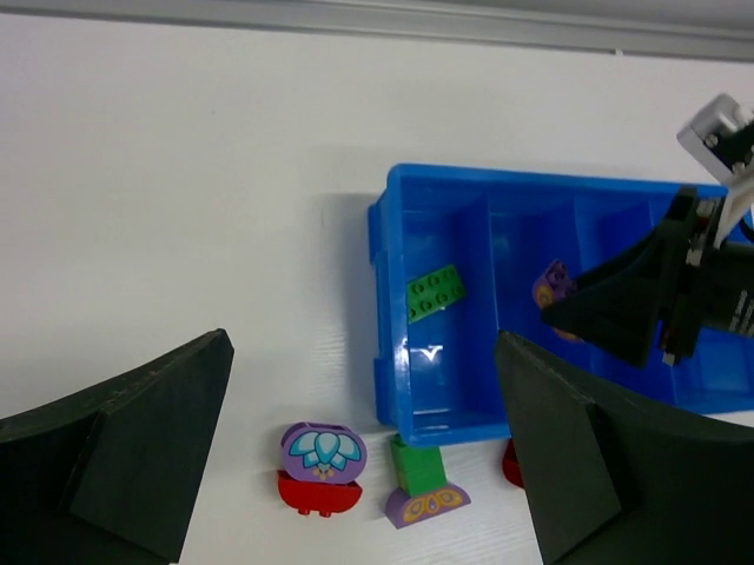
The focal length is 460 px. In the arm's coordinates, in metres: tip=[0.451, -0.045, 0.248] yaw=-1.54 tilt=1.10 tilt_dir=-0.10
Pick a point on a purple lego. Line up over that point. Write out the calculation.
Purple lego: at (325, 453)
Spot straight below the gripper: (297, 367)
Error right in the picture ≈ 0.020 m
Error up in the picture ≈ -0.064 m
Picture right, in the arm's axes = (cos(yaw), sin(yaw)) = (cos(-1.54), sin(-1.54)) = (0.031, -1.000)
Picture up, in the arm's axes = (-sin(yaw), cos(yaw)) = (1.000, 0.031)
Move = error right · picture right + error up · picture up = 0.020 · (0.031, -1.000) + (-0.064) · (1.000, 0.031) = (-0.063, -0.022) m
Target = tip + move = (0.451, -0.045) + (-0.063, -0.022) = (0.388, -0.067) m
Distance to move = √((-0.063)² + (-0.022)²) = 0.067 m
Lined up to begin with (within 0.02 m)? 0.067 ≥ 0.02, so no
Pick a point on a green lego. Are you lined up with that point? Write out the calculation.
Green lego: at (438, 288)
Spot straight below the gripper: (297, 367)
Error right in the picture ≈ 0.118 m
Error up in the picture ≈ 0.066 m
Picture right, in the arm's axes = (cos(yaw), sin(yaw)) = (cos(-1.54), sin(-1.54)) = (0.031, -1.000)
Picture up, in the arm's axes = (-sin(yaw), cos(yaw)) = (1.000, 0.031)
Move = error right · picture right + error up · picture up = 0.118 · (0.031, -1.000) + 0.066 · (1.000, 0.031) = (0.070, -0.116) m
Target = tip + move = (0.451, -0.045) + (0.070, -0.116) = (0.521, -0.161) m
Distance to move = √(0.070² + (-0.116)²) = 0.135 m
Lined up (within 0.02 m)? 0.135 ≥ 0.02, so no
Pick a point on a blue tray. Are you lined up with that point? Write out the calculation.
Blue tray: at (511, 252)
Spot straight below the gripper: (297, 367)
Error right in the picture ≈ 0.196 m
Error up in the picture ≈ 0.107 m
Picture right, in the arm's axes = (cos(yaw), sin(yaw)) = (cos(-1.54), sin(-1.54)) = (0.031, -1.000)
Picture up, in the arm's axes = (-sin(yaw), cos(yaw)) = (1.000, 0.031)
Move = error right · picture right + error up · picture up = 0.196 · (0.031, -1.000) + 0.107 · (1.000, 0.031) = (0.113, -0.193) m
Target = tip + move = (0.451, -0.045) + (0.113, -0.193) = (0.564, -0.238) m
Distance to move = √(0.113² + (-0.193)²) = 0.224 m
Lined up (within 0.02 m)? 0.224 ≥ 0.02, so no
